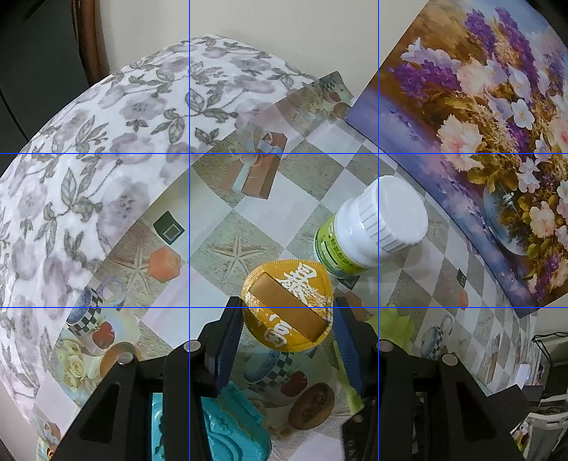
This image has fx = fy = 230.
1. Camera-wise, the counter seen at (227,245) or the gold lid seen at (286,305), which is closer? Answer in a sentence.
Looking at the counter seen at (227,245) and the gold lid seen at (286,305), what sits nearer the lens is the gold lid.
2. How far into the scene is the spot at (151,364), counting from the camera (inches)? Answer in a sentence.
Looking through the camera, the spot at (151,364) is about 2.7 in away.
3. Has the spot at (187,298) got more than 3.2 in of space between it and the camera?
Yes
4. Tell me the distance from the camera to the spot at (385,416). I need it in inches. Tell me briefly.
The scene depth at the spot at (385,416) is 1.7 in.
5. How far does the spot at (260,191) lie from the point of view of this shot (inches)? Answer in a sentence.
The spot at (260,191) has a depth from the camera of 9.1 in.
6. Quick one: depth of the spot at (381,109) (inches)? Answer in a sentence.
The z-distance from the camera to the spot at (381,109) is 10.6 in.
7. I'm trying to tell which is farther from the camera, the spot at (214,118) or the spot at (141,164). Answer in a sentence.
For the spot at (214,118) versus the spot at (141,164), the deeper object is the spot at (214,118).
